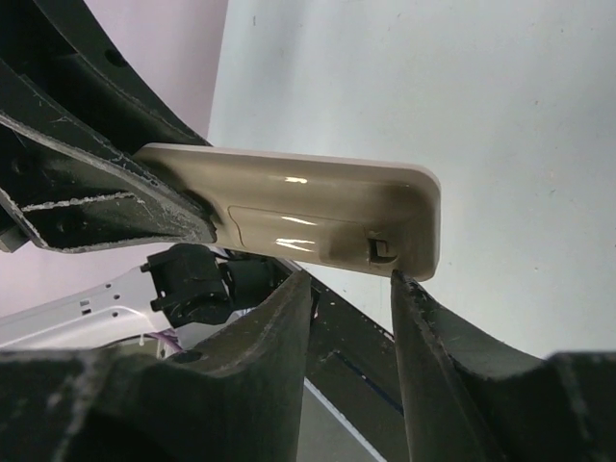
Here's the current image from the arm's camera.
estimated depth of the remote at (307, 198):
14.5 cm
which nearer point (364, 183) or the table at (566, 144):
Point (364, 183)
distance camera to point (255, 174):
15.1 cm
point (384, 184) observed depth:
13.1 cm
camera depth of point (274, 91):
55.0 cm
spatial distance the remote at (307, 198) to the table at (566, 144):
22.6 cm
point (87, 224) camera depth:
19.1 cm
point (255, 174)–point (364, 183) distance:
4.1 cm
